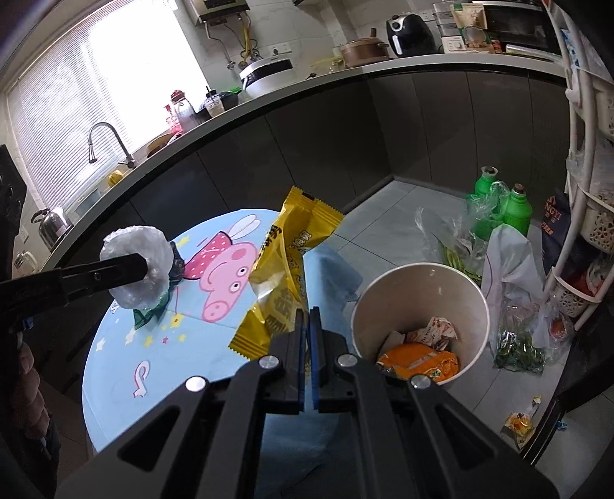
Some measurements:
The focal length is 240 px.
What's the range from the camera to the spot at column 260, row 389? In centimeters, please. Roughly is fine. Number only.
7
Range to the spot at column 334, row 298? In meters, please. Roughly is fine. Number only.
0.27
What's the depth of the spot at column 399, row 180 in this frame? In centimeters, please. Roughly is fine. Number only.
145
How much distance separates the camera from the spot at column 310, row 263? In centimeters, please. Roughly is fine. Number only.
29
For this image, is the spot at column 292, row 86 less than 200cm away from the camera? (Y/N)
Y
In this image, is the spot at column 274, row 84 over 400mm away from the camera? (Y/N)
Y
